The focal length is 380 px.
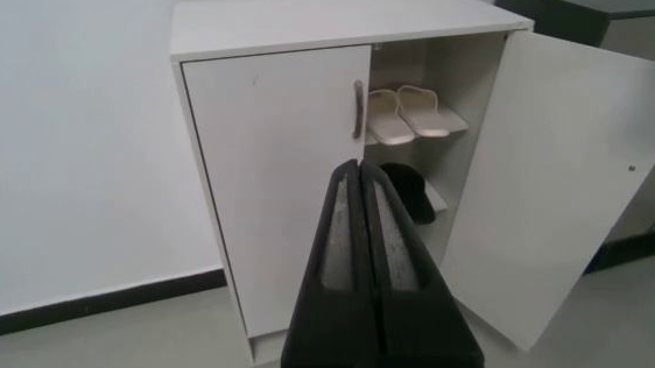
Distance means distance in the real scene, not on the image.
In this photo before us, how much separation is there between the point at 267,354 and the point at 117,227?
434 mm

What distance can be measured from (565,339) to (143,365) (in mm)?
1030

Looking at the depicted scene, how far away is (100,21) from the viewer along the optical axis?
0.589 meters

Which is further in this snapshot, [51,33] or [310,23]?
[51,33]

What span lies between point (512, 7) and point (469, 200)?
1.216 ft

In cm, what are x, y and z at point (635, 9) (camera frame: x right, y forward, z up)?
(46.0, 57.0, 26.0)

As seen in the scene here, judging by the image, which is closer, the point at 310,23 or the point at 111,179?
the point at 310,23

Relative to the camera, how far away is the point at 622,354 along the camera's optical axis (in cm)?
94.3

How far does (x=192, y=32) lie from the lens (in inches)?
17.77

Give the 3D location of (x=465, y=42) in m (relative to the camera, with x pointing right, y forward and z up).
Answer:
(0.232, 0.643, 0.238)

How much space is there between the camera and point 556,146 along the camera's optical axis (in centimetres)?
53.9

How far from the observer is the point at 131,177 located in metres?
0.755

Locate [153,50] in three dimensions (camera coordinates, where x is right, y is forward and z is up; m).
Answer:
(-0.288, 0.632, 0.220)

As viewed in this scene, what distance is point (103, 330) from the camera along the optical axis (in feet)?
2.983

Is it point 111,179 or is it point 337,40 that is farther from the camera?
point 111,179

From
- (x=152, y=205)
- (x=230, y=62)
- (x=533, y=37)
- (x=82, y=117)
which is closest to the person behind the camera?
(x=230, y=62)

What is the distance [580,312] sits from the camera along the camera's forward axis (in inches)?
40.01

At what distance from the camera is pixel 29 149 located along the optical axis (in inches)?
26.36

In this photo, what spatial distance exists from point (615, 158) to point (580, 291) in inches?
28.81

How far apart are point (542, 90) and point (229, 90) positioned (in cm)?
41.7

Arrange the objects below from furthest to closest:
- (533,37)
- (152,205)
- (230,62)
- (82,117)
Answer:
(152,205) → (82,117) → (533,37) → (230,62)

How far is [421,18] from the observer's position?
0.510 metres

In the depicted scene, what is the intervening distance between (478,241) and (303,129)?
42.5cm
